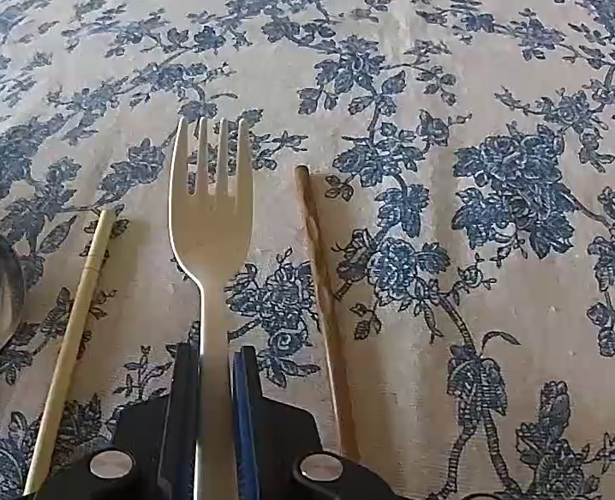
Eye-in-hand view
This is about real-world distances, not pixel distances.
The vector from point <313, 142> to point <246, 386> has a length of 127 mm.
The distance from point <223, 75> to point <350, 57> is 64 mm.
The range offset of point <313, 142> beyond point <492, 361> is 65 mm.
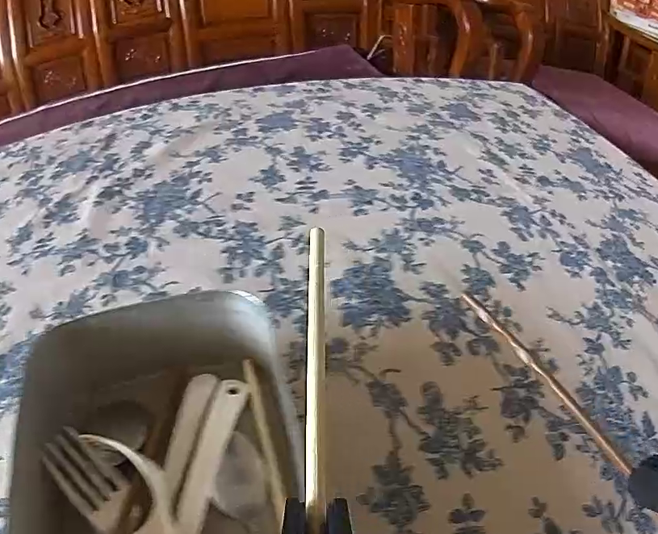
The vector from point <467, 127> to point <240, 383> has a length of 443 mm.
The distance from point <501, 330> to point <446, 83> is 525 mm.
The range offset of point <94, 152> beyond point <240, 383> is 268 mm.
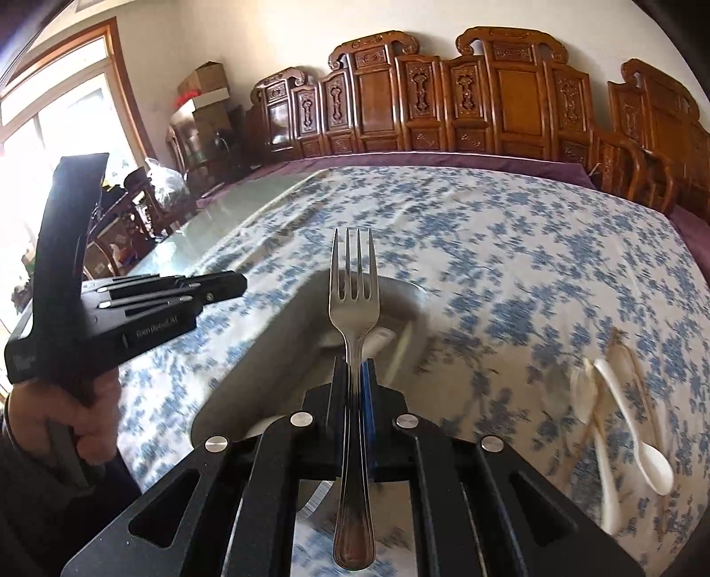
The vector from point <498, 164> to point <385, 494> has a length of 1093 mm.
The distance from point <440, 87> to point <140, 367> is 1438 mm.
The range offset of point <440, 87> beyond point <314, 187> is 292 mm.
